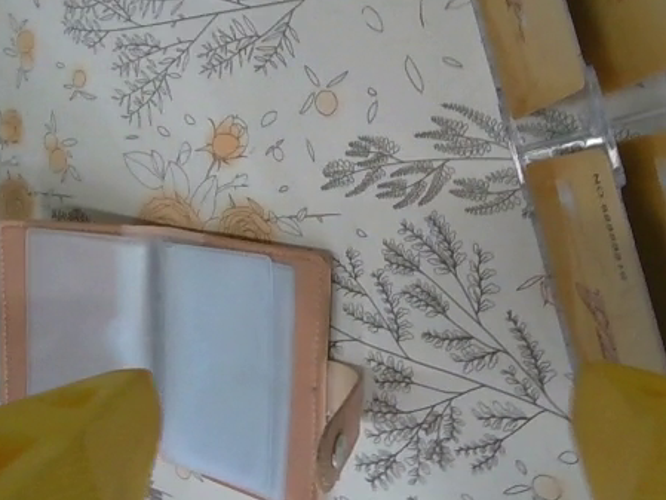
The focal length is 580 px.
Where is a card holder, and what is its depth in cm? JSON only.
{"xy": [224, 315], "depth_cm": 22.8}
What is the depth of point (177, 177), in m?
0.246
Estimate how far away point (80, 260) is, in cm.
25.0
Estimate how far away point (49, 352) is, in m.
0.254
